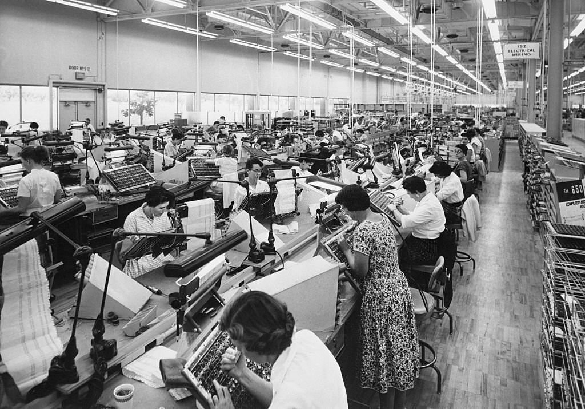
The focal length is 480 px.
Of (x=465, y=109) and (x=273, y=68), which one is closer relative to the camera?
(x=273, y=68)

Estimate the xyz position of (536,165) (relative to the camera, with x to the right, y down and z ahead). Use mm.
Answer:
(3773, -609, 7414)

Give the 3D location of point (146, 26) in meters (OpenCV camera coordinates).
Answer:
(-5.07, -6.17, 16.66)

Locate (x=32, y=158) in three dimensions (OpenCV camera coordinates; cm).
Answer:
(-283, -50, 521)

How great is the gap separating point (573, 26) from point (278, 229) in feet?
45.5

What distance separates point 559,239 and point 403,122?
55.8ft

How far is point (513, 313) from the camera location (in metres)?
4.84

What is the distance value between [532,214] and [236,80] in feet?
52.3

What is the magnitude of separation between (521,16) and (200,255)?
13.5 metres

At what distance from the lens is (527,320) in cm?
469

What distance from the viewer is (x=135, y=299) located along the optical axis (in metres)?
2.69

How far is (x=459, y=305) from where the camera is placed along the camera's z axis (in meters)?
5.12

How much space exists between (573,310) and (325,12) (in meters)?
14.2

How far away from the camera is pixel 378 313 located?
2883 mm

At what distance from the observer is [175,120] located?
1582 cm

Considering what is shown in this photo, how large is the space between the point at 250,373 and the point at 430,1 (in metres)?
13.9

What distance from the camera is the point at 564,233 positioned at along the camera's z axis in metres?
2.71

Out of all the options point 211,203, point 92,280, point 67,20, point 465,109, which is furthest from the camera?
point 465,109

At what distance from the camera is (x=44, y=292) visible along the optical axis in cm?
185

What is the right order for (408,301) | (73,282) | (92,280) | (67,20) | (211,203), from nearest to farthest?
(92,280) → (408,301) → (211,203) → (73,282) → (67,20)

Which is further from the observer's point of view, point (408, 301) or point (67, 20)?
point (67, 20)

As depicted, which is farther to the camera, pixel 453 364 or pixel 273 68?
pixel 273 68

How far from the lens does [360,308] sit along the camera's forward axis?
3.13 m
